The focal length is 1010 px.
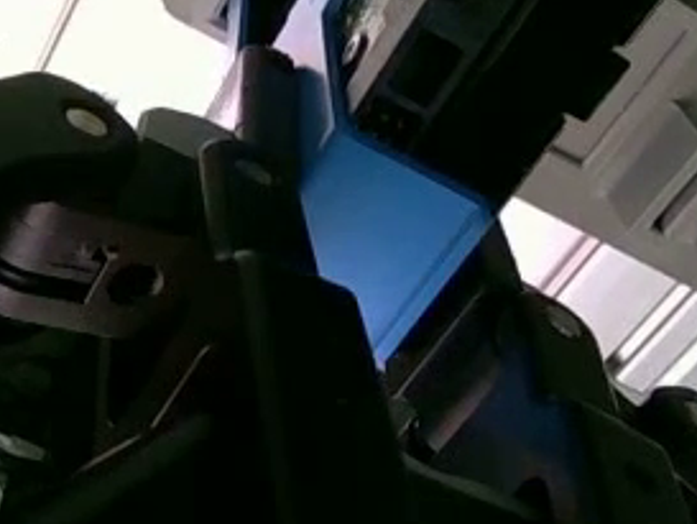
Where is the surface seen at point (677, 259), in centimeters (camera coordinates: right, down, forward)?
(10.5, -0.1, 33.2)

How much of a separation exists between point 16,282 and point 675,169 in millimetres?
228

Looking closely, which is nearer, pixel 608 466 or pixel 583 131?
pixel 608 466

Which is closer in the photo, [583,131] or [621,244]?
[583,131]

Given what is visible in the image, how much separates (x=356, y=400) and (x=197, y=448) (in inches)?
0.55

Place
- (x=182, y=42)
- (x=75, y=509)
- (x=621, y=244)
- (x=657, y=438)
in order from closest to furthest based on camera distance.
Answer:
(x=75, y=509) → (x=657, y=438) → (x=182, y=42) → (x=621, y=244)

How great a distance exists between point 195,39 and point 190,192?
18.6 centimetres

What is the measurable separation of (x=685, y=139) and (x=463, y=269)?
0.583ft

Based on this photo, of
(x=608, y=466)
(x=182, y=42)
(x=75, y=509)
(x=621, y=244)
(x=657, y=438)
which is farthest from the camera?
(x=621, y=244)

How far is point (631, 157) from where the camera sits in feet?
1.003

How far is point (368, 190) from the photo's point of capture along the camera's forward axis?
0.421 feet

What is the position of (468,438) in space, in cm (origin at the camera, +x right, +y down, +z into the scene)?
(1.4, 2.1, 12.3)

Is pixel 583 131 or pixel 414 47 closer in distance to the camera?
pixel 414 47

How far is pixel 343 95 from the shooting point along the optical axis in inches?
5.30

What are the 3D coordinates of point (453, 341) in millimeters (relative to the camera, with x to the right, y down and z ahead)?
(13, 10, 134)

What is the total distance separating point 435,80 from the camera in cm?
12.6

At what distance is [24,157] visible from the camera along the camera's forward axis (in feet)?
0.318

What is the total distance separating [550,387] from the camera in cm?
11.2

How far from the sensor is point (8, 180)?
0.313ft

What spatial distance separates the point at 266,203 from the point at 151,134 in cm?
2.0

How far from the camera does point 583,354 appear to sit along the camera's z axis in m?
0.123

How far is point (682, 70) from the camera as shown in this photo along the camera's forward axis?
0.973ft

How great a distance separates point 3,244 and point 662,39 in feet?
0.743
